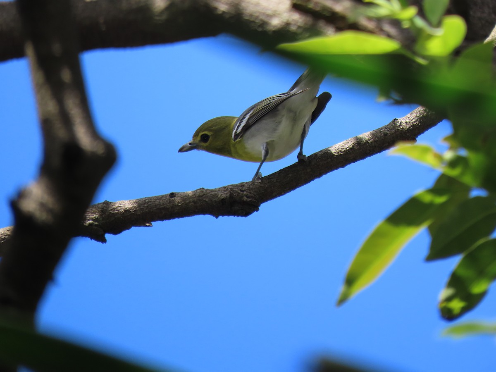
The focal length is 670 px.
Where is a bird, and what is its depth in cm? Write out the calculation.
Location: (265, 126)
Edge pixels: (178, 151), (331, 96)
Apparent size = √((331 − 178)² + (151 − 96)²) = 163 px
Real size ≈ 11.0 cm
Distance = focal length × real size / apparent size = 670 × 11.0 / 163 = 45.2 cm
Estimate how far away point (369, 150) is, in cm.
36.0
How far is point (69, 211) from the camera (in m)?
0.21
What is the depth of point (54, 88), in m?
0.21
